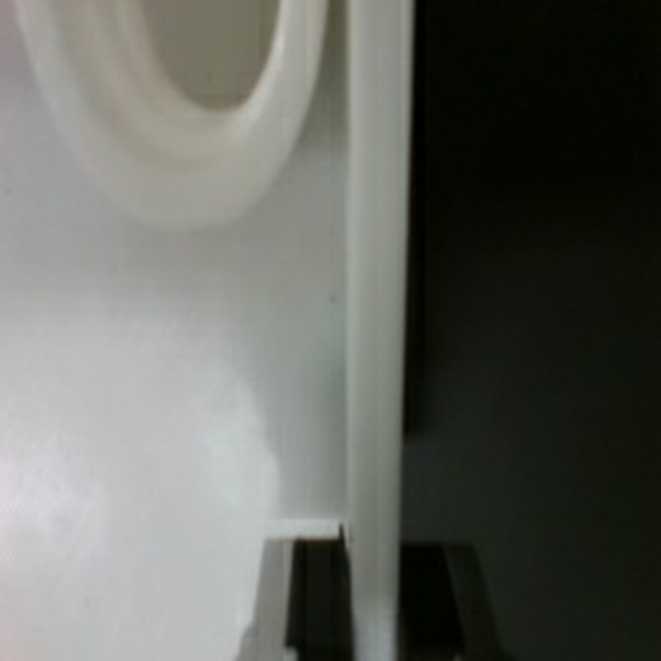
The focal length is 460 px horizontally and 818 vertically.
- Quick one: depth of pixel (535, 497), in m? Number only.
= 0.119
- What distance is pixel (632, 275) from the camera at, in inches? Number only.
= 4.2
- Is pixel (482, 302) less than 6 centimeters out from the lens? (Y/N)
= N.
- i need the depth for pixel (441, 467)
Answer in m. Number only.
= 0.117
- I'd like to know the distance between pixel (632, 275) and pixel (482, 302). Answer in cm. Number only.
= 3.4
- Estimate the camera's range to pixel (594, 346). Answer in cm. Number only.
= 11.1
